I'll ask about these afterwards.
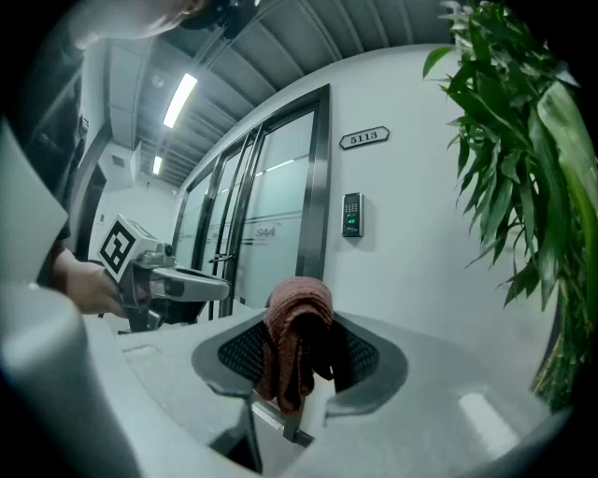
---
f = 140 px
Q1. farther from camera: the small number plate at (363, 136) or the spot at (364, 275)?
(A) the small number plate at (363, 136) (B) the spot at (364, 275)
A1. (A) the small number plate at (363, 136)

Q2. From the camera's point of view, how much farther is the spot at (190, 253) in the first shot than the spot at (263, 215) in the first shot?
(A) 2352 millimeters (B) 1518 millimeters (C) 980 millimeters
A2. (C) 980 millimeters

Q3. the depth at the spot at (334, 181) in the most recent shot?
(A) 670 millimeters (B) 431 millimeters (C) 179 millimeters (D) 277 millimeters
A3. (A) 670 millimeters

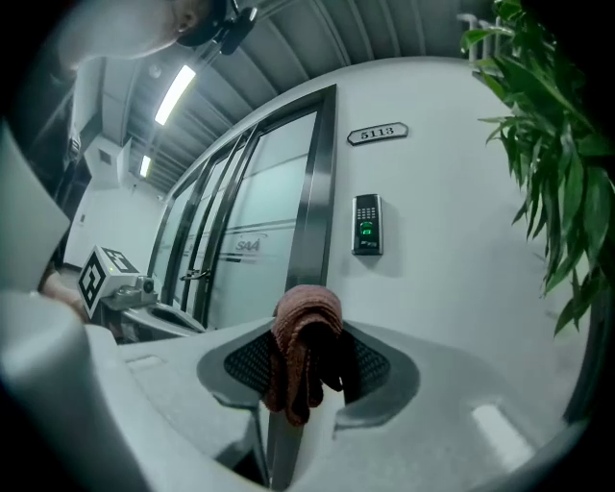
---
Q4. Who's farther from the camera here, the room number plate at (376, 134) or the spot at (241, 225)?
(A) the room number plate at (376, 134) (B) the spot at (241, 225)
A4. (B) the spot at (241, 225)

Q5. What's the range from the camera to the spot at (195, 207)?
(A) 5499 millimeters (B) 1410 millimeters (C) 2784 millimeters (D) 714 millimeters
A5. (B) 1410 millimeters

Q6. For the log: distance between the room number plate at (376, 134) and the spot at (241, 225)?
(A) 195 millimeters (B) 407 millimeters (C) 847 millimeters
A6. (C) 847 millimeters

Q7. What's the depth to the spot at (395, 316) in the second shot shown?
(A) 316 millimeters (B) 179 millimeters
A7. (A) 316 millimeters

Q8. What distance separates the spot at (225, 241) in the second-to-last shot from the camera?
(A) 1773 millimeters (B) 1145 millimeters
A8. (B) 1145 millimeters

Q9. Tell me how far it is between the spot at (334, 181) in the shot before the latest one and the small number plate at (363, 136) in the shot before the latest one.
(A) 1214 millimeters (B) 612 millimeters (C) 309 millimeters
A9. (C) 309 millimeters

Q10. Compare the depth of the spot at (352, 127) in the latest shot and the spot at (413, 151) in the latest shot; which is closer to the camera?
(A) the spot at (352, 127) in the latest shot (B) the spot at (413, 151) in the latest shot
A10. (B) the spot at (413, 151) in the latest shot

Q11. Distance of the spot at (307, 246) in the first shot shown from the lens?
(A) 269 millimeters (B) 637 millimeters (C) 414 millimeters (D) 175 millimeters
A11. (B) 637 millimeters

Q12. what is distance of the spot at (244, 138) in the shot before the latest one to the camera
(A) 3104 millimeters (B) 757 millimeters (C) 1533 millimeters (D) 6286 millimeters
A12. (C) 1533 millimeters

